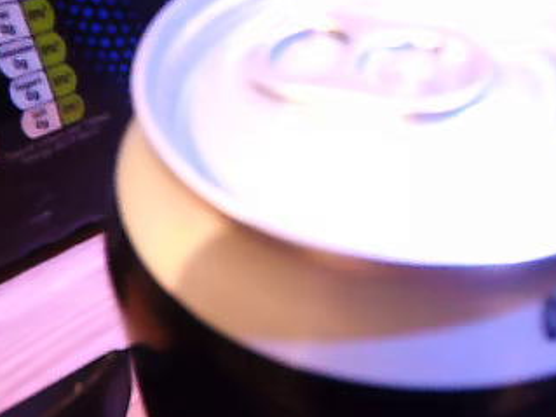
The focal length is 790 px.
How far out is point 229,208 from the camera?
0.201 ft

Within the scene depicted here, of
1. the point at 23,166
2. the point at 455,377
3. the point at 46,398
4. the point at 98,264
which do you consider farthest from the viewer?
the point at 98,264

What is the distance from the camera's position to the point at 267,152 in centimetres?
6.6

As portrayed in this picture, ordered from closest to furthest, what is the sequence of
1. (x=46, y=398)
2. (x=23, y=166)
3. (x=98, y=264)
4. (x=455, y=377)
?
(x=455, y=377) → (x=46, y=398) → (x=23, y=166) → (x=98, y=264)

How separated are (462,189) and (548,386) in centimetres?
1.7

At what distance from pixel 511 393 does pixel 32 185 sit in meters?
0.155

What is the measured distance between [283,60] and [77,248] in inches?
5.95

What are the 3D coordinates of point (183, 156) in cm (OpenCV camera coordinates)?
(-0.8, -0.4, 6.5)

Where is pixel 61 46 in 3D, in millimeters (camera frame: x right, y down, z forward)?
(-48, -36, 181)

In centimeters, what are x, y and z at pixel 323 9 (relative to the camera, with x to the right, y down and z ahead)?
(0.5, -2.1, 8.1)

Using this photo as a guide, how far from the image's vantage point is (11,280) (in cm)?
20.7

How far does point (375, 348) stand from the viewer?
6.0cm

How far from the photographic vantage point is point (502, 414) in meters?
0.061

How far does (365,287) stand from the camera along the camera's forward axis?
5.9cm

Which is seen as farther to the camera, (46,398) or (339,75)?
(46,398)

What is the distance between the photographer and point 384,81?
0.072m

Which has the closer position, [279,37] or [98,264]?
[279,37]

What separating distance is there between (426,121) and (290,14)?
0.070 feet

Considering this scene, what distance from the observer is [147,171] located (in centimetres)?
7.1

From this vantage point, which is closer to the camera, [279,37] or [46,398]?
[279,37]

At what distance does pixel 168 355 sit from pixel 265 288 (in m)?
0.016

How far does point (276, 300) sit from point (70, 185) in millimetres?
148

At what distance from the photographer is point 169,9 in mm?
81
